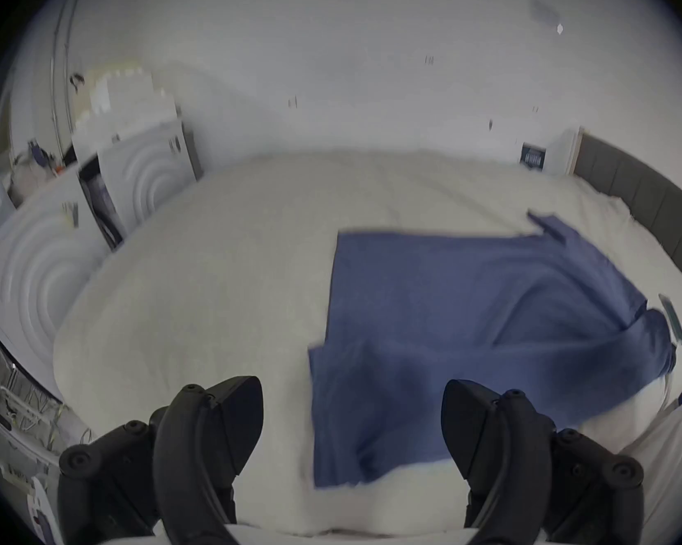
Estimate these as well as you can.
Depth to the surface at (281, 365), please. Roughly is fine. -> 25 cm
Next: the surface at (232, 146) or the surface at (444, 111), which is closer to the camera? -> the surface at (444, 111)
What distance separates the surface at (196, 136) from the camera? Roughly is fine. -> 104 cm
Next: the surface at (300, 324) or the surface at (474, 193), which is closer to the camera? -> the surface at (300, 324)
What distance is the surface at (385, 381) from the camera at? Roughly is fine. -> 22 cm
Distance between the surface at (300, 324) and the surface at (232, 146) please
Roughly is fine. -> 123 cm
I want to know how far the surface at (474, 193) is from the surface at (196, 136). Roughly is fine. -> 142 cm
